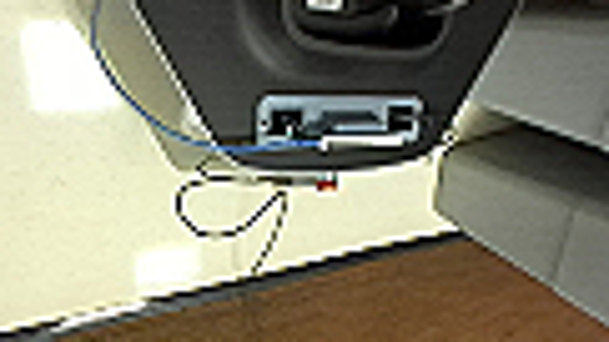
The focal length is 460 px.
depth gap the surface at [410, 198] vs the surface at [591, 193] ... 9.0 in
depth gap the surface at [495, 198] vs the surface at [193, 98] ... 25.4 in
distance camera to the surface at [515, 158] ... 42.7 in
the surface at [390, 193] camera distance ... 43.7 in
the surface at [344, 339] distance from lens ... 45.9 in
